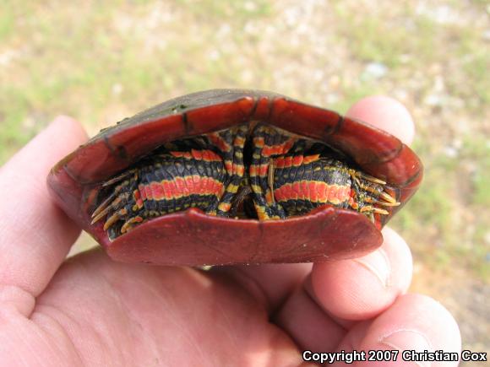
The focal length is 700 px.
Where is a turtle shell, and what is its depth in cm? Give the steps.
Position in the image: (230, 231)
Edge pixels: (50, 183), (420, 180)
Apparent size = √((420 - 50)² + (183 - 180)²) = 370 px
Physical size ≈ 9.3 cm
Depth = focal length × physical size / apparent size = 700 × 9.3 / 370 = 17.6 cm
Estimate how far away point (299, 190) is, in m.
0.183
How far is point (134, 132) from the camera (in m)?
0.170
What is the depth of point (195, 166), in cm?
18.1
